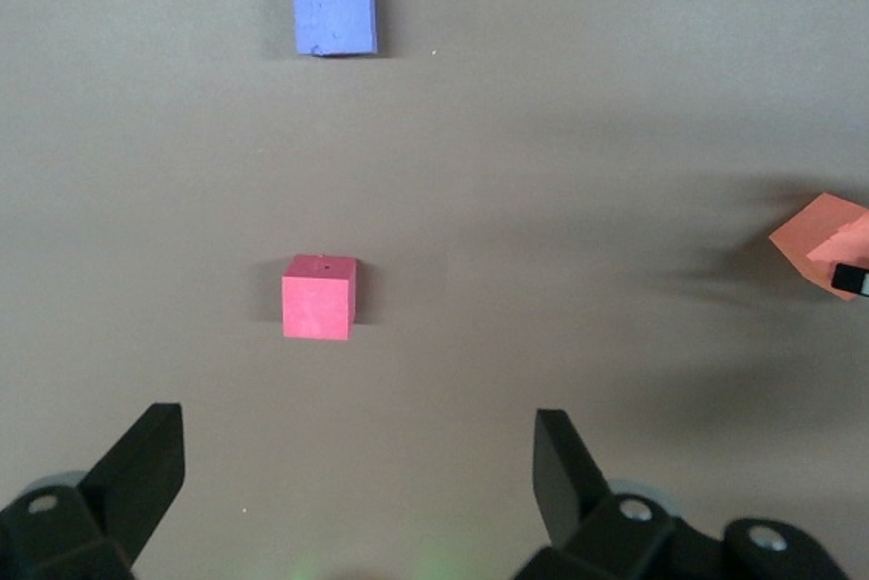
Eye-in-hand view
If you push the pinkish-red cube at pixel [320, 299] sideways from its left side, as seen from the camera, does it move toward the gripper or away from the gripper?
Answer:
Toward the gripper
If the gripper's lateral error is its position minus the purple cube at pixel [332, 13]'s, with rightward positive in the camera view, is that error negative or positive?
Answer:
Positive
